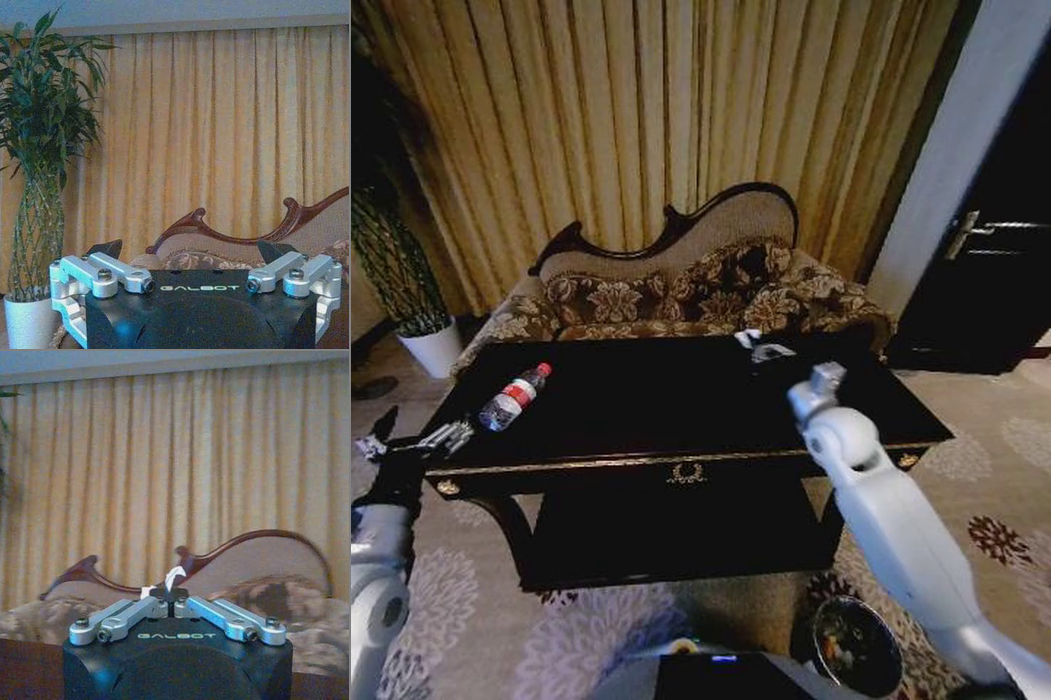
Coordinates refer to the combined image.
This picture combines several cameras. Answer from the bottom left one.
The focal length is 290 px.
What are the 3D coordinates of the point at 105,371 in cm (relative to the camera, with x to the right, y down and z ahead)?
(-54.8, -123.5, 223.2)

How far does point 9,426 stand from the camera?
242.9cm

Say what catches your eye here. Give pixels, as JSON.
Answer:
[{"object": "small white crumpled scrap", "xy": [173, 576]}]

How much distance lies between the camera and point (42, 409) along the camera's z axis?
2.422 meters

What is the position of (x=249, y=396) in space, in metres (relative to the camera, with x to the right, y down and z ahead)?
(0.575, -0.995, 2.248)

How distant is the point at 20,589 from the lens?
2328mm

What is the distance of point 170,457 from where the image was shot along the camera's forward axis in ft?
7.416

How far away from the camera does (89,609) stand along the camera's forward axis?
1486mm

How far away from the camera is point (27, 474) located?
2404 millimetres

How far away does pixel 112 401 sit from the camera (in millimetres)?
2350

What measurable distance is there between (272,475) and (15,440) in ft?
7.194

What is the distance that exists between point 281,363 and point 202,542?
1.475 meters

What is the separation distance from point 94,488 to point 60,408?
784 mm

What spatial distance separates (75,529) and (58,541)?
0.192m

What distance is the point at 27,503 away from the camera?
2391mm
